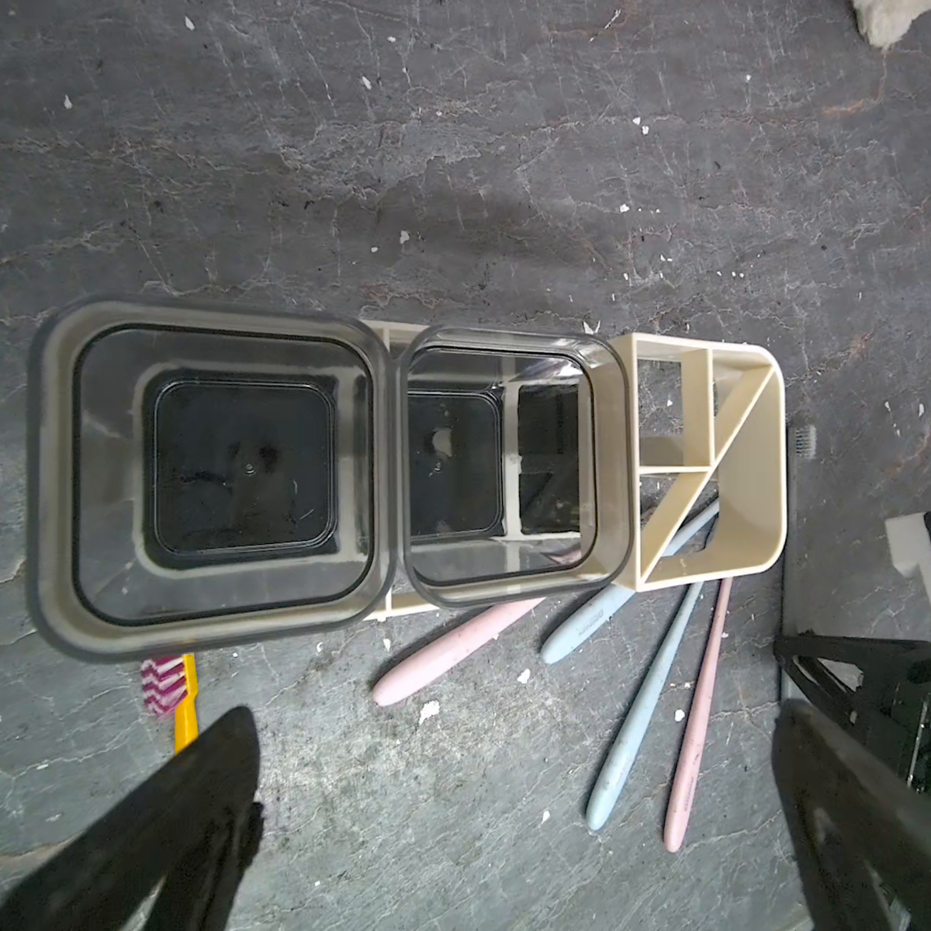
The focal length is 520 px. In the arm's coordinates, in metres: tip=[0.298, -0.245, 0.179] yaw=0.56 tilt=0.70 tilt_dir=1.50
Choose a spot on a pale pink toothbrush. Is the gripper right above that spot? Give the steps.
Pale pink toothbrush: at (687, 770)
Where the gripper would land: (361, 589)
Error right in the image ≈ 0.194 m
Error up in the image ≈ -0.116 m
Image right, in the arm's axes = (cos(yaw), sin(yaw)) = (cos(0.56), sin(0.56)) = (0.847, 0.531)
Image up, in the arm's axes = (-sin(yaw), cos(yaw)) = (-0.531, 0.847)
Move = error right × image right + error up × image up = 0.194 × (0.847, 0.531) + (-0.116) × (-0.531, 0.847) = (0.226, 0.005) m
New position = tip + move = (0.298, -0.245) + (0.226, 0.005) = (0.524, -0.240) m
Length of the move = √(0.226² + 0.005²) = 0.226 m
Lined up (within 0.02 m)? 0.226 ≥ 0.02, so no
